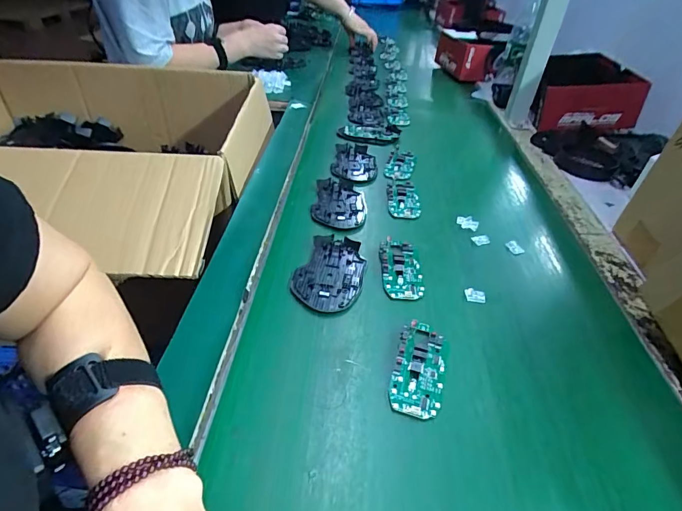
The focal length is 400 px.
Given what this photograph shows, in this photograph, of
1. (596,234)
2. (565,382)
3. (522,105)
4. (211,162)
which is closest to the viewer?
(565,382)

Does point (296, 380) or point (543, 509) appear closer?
point (543, 509)

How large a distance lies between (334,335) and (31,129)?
64.6 cm

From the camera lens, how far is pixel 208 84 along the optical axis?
611 millimetres

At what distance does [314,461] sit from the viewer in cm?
29.5

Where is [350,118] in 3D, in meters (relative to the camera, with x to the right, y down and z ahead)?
(0.018, -0.246, 0.718)

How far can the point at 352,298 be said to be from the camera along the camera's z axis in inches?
16.61

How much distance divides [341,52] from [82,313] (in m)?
0.790

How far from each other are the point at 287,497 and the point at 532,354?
10.23 inches

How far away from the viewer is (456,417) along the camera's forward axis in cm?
33.0

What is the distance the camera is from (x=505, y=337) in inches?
15.90

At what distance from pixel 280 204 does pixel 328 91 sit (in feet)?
1.189

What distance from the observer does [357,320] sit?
0.399 meters

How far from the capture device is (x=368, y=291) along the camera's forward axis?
43.3 centimetres

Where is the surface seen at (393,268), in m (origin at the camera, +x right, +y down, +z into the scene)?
(0.060, 0.015, 0.454)

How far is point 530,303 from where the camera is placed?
445mm

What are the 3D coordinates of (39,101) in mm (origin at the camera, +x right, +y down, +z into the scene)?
(-521, -267, 694)

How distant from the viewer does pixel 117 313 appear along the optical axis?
28.6 cm

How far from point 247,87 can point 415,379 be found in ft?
1.695

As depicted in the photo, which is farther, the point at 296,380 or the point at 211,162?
the point at 211,162

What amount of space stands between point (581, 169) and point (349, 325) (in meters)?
0.518

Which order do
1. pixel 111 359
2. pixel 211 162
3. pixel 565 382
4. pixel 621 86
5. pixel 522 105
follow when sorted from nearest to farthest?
1. pixel 111 359
2. pixel 565 382
3. pixel 211 162
4. pixel 621 86
5. pixel 522 105

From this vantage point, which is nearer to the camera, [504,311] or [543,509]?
[543,509]
